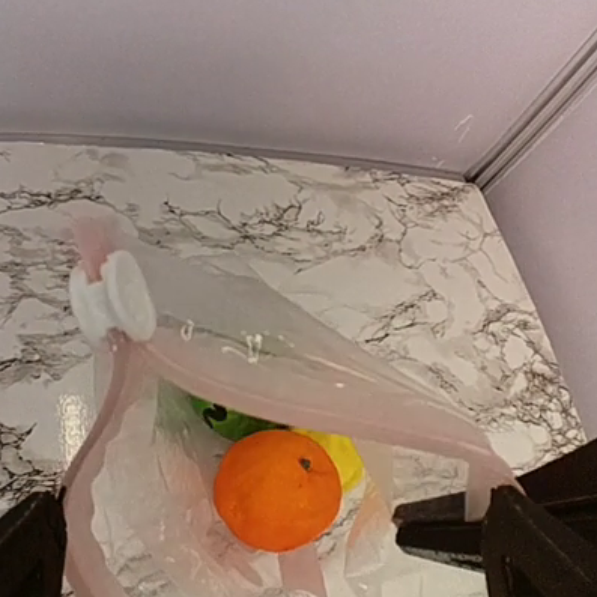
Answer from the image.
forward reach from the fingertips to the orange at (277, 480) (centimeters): 13
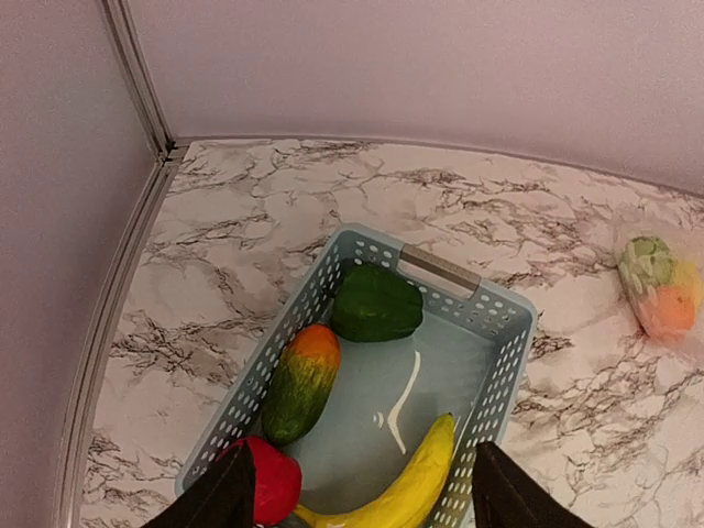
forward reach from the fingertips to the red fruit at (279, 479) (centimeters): 10
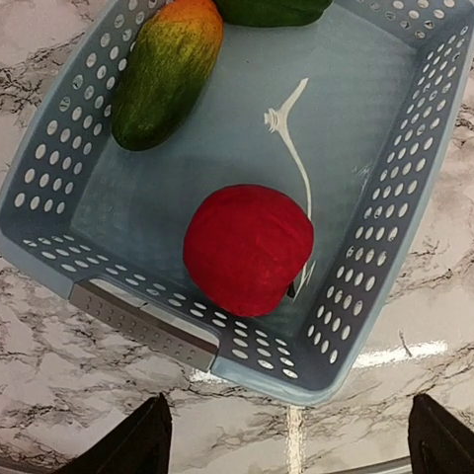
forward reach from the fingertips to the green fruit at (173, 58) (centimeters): 14
